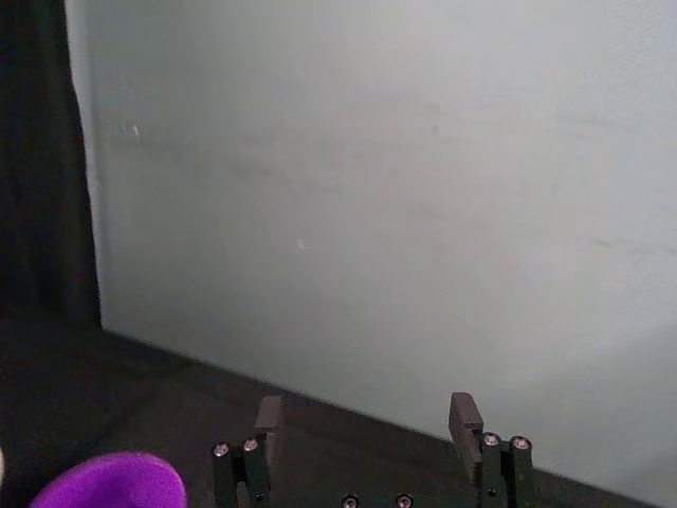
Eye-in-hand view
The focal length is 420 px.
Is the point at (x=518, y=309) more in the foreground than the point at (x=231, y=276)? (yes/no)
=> Yes
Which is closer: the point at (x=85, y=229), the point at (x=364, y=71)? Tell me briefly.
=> The point at (x=364, y=71) is nearer.
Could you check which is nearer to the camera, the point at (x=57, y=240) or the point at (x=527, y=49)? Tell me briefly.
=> The point at (x=527, y=49) sits closer.
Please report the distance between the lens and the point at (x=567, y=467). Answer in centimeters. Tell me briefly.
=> Roughly 65.9 cm from the viewpoint.
